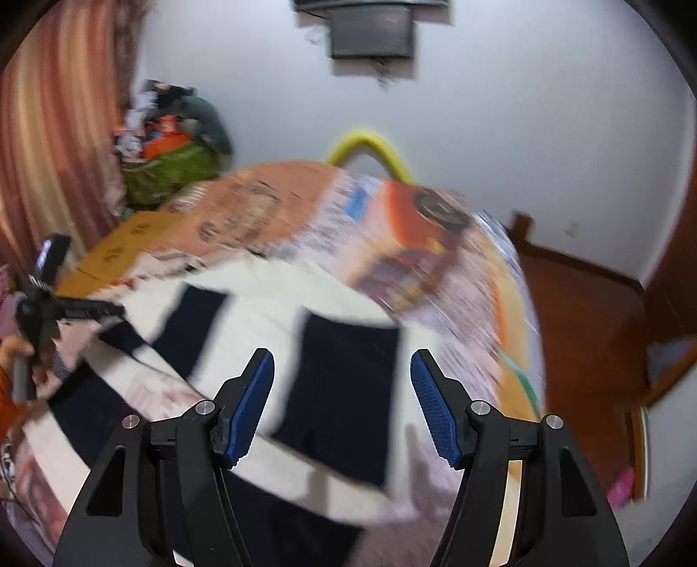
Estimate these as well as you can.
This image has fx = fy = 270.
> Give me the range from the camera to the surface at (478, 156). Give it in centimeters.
109.5 centimeters
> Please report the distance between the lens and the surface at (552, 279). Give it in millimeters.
1145 millimeters
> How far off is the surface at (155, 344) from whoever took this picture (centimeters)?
27.1 centimeters
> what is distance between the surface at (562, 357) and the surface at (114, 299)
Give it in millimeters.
1451 millimeters
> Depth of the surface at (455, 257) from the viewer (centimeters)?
42.7 centimeters
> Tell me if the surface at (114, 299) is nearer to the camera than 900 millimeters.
yes
